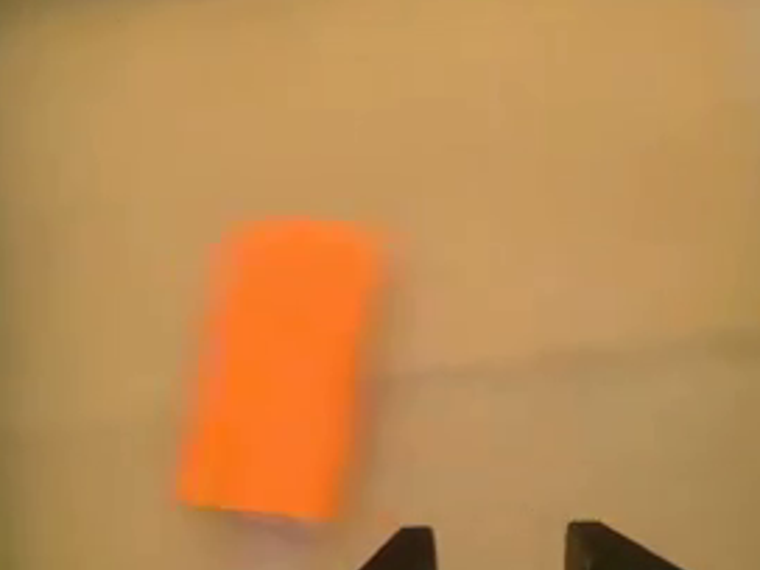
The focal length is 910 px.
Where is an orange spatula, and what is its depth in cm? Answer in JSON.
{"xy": [278, 367], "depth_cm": 17.4}
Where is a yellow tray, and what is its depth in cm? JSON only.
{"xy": [680, 222], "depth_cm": 18.7}
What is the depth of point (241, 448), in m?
0.17
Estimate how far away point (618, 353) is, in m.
0.18
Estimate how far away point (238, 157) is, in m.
0.19
